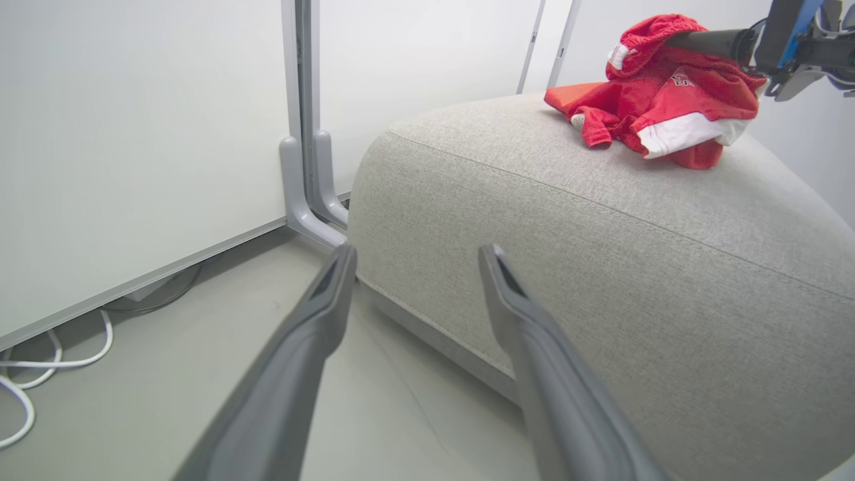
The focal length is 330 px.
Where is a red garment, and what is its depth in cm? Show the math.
Position in the image: (675, 104)
Edge pixels: (609, 56), (721, 150)
Apparent size = √((721 - 609)² + (150 - 56)²) = 146 px
True size ≈ 14.7 cm
Distance = focal length × true size / apparent size = 330 × 14.7 / 146 = 33.2 cm
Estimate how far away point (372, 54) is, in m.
0.687
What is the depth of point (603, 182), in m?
0.297
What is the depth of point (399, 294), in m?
0.441
